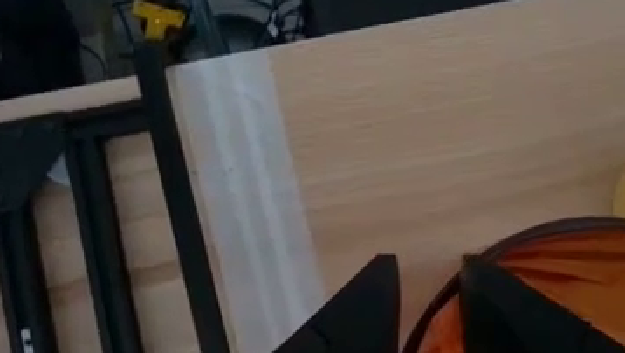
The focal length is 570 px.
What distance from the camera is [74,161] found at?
40.6 cm

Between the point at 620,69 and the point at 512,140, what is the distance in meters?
0.070

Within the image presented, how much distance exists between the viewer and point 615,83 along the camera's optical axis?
0.273 meters

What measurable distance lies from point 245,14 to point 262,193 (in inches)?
44.03

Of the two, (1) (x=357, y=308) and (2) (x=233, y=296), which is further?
(2) (x=233, y=296)

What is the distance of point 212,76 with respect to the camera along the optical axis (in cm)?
27.9

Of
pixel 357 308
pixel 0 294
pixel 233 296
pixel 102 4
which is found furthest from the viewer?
pixel 102 4

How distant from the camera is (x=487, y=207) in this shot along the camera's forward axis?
270 mm

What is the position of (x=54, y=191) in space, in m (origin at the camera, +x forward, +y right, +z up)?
(0.418, -0.177, -0.011)

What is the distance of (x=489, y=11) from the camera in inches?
11.04

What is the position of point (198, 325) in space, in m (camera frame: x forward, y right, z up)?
(0.234, -0.045, -0.060)

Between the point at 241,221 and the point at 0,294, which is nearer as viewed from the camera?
the point at 241,221

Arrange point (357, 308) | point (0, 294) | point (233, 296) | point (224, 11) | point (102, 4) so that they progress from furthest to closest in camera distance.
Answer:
point (224, 11) > point (102, 4) > point (0, 294) > point (233, 296) > point (357, 308)

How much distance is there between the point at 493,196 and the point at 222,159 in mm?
132

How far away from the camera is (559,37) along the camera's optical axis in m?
0.277

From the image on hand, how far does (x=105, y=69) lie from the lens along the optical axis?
1202 mm

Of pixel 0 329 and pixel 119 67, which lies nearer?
pixel 0 329

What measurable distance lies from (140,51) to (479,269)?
19.4cm

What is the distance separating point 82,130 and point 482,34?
277 millimetres

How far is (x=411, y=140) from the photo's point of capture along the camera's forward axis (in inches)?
10.79

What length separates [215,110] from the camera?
27.7 cm

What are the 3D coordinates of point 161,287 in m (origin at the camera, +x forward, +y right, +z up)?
(0.412, -0.105, -0.078)

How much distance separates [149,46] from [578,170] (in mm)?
208
